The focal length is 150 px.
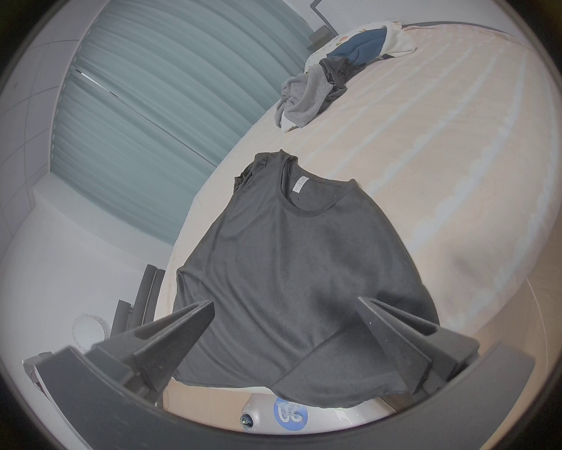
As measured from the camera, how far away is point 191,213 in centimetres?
116.0

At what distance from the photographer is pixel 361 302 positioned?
8.3 cm

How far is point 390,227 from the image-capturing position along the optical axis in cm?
12.7

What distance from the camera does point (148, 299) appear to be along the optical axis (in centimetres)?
149.6

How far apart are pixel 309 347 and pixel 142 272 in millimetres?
2636

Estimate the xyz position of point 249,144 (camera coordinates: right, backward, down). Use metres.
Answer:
(-0.168, -0.771, -0.435)

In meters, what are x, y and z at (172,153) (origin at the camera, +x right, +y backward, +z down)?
(-1.185, -1.391, -0.774)

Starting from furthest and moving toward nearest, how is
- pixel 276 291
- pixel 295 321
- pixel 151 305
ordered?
1. pixel 151 305
2. pixel 276 291
3. pixel 295 321

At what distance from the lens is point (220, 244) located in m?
0.368

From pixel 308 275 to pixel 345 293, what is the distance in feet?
0.154

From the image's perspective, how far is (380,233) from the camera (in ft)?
0.428

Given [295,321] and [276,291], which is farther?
[276,291]

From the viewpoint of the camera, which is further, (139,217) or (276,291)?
(139,217)

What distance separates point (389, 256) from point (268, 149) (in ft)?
1.522

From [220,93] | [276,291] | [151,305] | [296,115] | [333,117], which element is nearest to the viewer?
[276,291]

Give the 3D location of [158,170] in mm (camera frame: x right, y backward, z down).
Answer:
(-1440, -1478, -637)

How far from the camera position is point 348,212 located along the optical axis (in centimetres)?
16.6

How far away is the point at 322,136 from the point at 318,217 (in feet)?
0.645

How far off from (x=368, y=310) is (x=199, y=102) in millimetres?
1792

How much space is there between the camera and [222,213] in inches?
18.14

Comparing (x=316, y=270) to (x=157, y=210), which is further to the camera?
(x=157, y=210)

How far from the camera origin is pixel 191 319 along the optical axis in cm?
6.6

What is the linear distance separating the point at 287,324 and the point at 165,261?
2.750 meters
